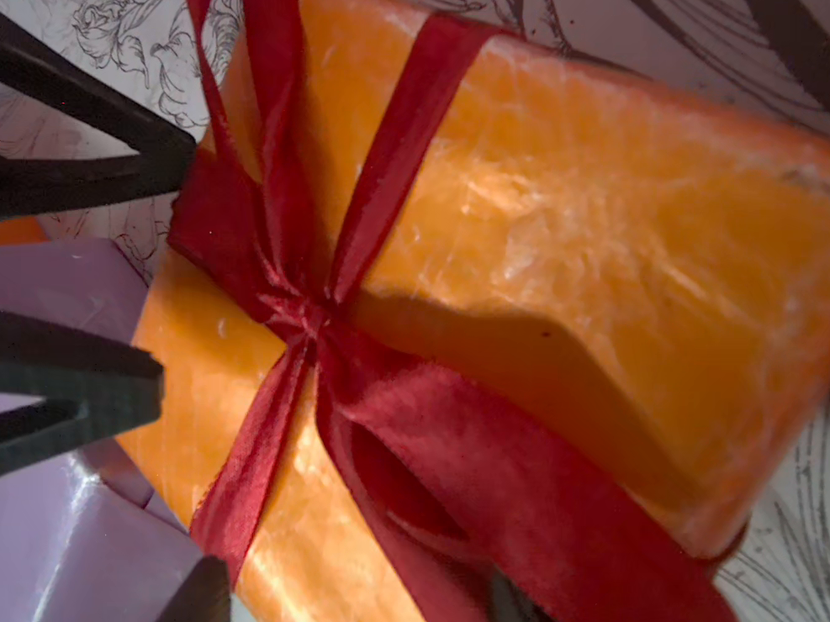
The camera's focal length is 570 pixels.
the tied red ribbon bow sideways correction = 1.8cm to the right
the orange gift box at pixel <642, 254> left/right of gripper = right
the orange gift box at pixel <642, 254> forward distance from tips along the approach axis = 1.6cm
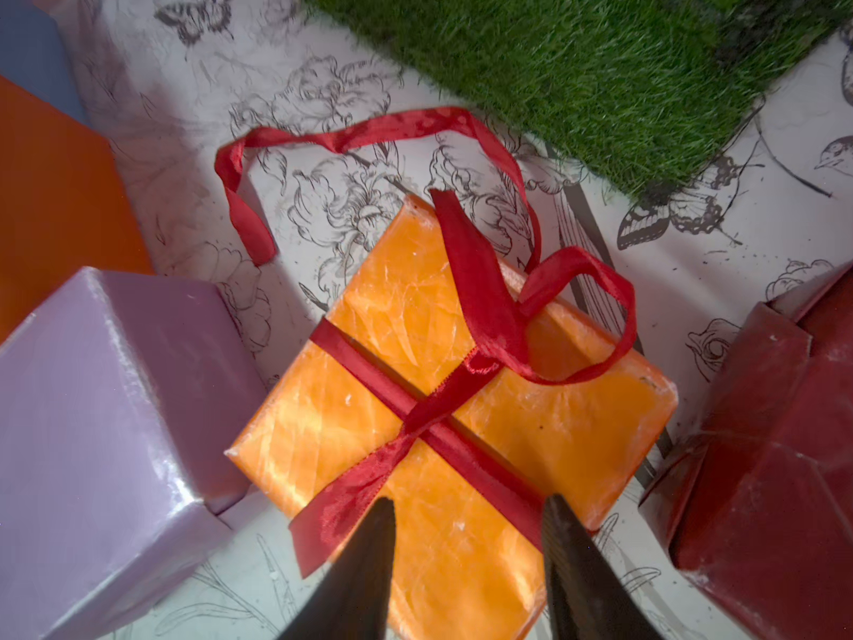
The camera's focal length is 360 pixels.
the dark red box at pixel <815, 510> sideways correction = 11.3cm to the right
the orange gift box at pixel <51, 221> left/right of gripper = left
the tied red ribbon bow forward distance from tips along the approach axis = 5.2cm
